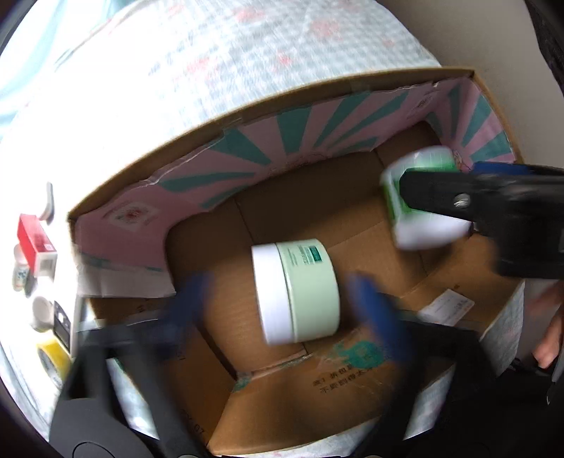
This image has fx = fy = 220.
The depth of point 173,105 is 18.5 cm.
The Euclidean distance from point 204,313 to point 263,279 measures 9.0 cm.
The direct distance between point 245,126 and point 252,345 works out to 17.2 cm.
